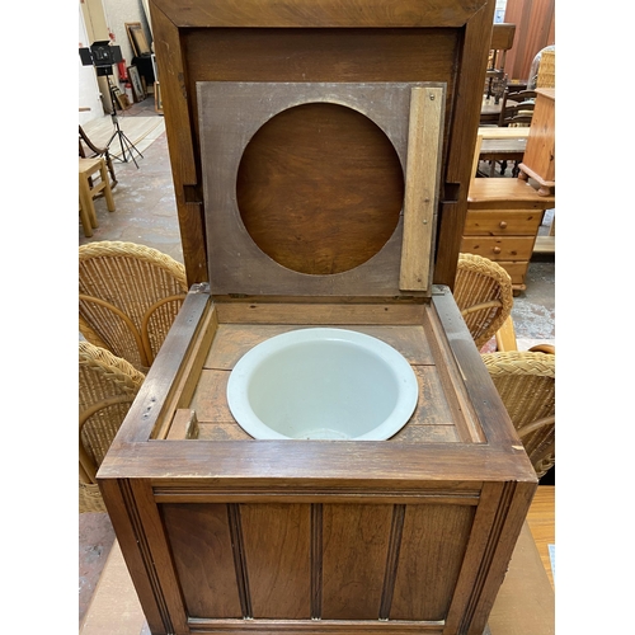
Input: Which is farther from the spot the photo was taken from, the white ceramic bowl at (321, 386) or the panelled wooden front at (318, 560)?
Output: The white ceramic bowl.
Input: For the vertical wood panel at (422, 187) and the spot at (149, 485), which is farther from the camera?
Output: The vertical wood panel at (422, 187).
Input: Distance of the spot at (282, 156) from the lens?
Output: 42.0 in.
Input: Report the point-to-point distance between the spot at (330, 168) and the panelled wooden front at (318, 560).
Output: 23.0 in.
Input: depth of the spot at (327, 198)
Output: 43.0 in.
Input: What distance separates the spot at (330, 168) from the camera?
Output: 42.2 in.
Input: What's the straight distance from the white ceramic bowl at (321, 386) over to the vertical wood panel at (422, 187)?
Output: 14.3 in.
